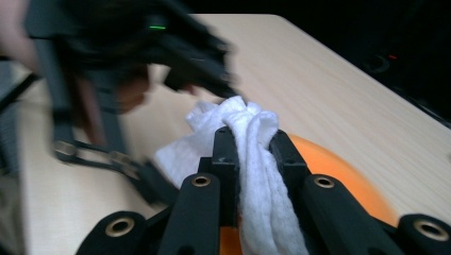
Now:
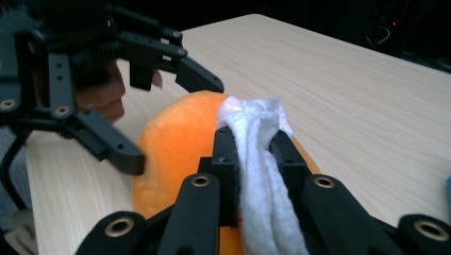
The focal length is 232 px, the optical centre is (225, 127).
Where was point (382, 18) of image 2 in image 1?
[384, 49]
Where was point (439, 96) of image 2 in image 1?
[436, 147]
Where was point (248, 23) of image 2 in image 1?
[269, 24]
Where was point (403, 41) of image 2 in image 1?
[397, 76]
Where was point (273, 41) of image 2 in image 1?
[293, 51]
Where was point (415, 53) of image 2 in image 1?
[404, 90]
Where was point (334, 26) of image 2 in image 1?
[340, 44]
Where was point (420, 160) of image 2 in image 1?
[415, 209]
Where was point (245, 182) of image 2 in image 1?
moved
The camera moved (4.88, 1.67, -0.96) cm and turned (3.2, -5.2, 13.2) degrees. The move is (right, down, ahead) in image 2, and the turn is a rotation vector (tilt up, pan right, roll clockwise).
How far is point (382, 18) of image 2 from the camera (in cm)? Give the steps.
In image 1: (384, 49)
Lens distortion: small
Without the rotation = (384, 49) rotated by (-3.2, 5.2, -13.2) degrees = (391, 21)
Parallax in x = 391 - 382 = 9 px, too small to triangulate
Depth by eye ≈ 149.3 cm
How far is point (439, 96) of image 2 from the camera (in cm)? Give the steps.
In image 1: (436, 147)
Lens distortion: small
Without the rotation = (436, 147) rotated by (-3.2, 5.2, -13.2) degrees = (478, 106)
Parallax in x = 478 - 439 = 39 px
Pixels from centre = 478 - 225 = 253 px
Depth = (focal length * move right - pixels from centre * move ahead) / parallax = (232 * 4.88 - 253 * (-0.96)) / 39 = (1132.16 - (-242.88)) / 39 = 1375.04 / 39 = 35.3 cm
